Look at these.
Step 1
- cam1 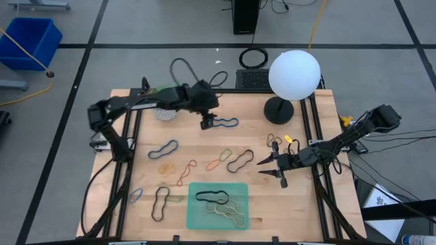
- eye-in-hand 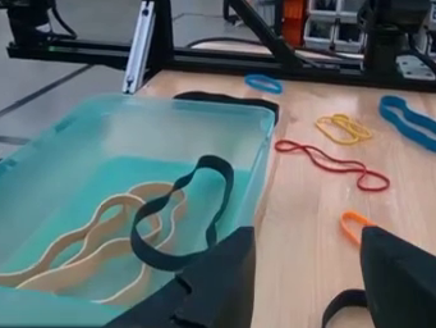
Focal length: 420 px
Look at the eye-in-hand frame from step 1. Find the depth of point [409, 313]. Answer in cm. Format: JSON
{"value_cm": 7.4}
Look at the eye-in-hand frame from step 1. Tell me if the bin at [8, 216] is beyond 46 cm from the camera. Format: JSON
{"value": false}
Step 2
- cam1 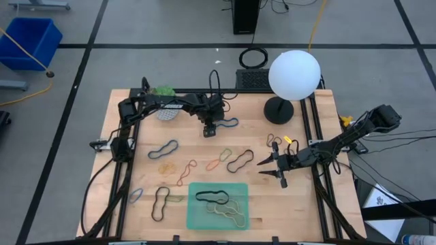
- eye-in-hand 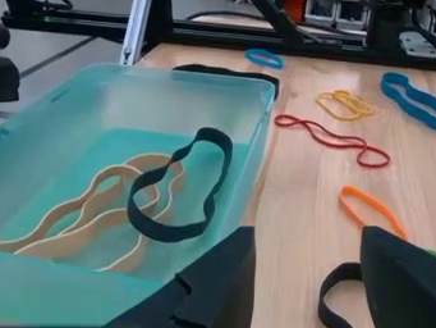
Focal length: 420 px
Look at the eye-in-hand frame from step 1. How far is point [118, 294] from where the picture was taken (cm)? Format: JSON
{"value_cm": 27.3}
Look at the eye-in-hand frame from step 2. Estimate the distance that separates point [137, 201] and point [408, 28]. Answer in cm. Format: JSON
{"value_cm": 49.7}
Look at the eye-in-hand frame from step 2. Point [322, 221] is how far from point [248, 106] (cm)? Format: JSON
{"value_cm": 14.3}
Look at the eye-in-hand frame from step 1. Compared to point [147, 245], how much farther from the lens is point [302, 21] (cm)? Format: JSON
{"value_cm": 203.1}
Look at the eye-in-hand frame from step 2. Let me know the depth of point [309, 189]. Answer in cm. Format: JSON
{"value_cm": 35.8}
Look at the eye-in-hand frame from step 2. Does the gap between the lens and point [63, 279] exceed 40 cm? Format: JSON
{"value": false}
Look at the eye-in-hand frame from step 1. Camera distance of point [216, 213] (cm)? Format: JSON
{"value_cm": 35.7}
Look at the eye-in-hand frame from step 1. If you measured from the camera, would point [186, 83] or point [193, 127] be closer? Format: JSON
{"value": "point [193, 127]"}
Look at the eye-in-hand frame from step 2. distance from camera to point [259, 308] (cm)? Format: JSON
{"value_cm": 25.5}
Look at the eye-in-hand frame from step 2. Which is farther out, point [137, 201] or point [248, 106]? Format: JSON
{"value": "point [248, 106]"}
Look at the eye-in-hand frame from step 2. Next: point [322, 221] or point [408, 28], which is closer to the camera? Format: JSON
{"value": "point [322, 221]"}
